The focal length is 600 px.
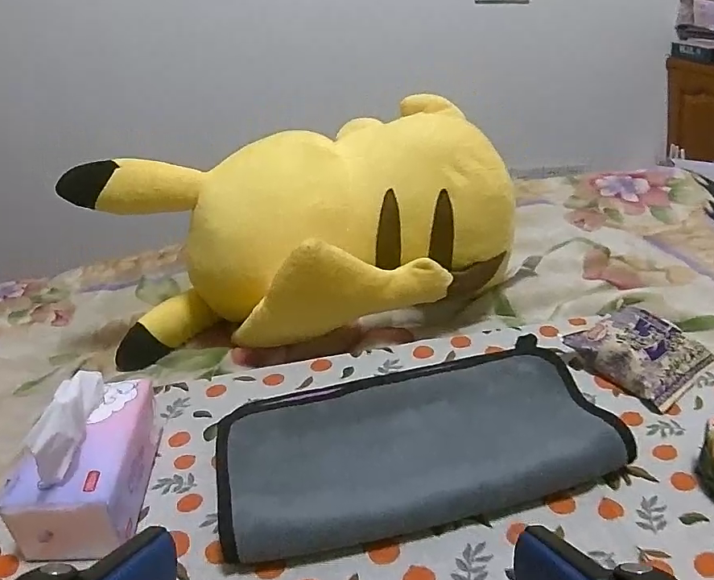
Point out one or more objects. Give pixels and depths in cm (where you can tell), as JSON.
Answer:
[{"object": "grey towel", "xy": [409, 447], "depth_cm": 43.9}, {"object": "purple snack bag", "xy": [646, 354], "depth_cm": 49.7}, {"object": "yellow plush toy", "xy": [344, 234]}, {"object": "pink tissue box", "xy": [83, 475], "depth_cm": 36.8}]

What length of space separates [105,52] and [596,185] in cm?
130.1

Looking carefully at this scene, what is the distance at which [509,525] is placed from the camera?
1.218 feet

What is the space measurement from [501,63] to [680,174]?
2.669ft

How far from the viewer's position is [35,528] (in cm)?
35.2

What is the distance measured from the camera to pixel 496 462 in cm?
40.5

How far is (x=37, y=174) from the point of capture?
156.7 cm

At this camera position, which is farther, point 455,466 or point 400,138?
point 400,138

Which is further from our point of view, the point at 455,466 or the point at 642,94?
the point at 642,94

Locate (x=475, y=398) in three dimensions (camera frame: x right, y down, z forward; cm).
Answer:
(10.0, 9.0, 49.4)

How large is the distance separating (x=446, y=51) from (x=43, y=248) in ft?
4.334

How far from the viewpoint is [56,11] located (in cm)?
140.0

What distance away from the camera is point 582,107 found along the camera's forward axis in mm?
1771

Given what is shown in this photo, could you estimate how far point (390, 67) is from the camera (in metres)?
1.645

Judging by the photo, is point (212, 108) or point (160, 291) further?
point (212, 108)

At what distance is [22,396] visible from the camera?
61.9 centimetres

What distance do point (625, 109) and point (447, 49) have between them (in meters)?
0.633

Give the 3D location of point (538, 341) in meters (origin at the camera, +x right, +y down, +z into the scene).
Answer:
(0.185, 0.049, 0.593)
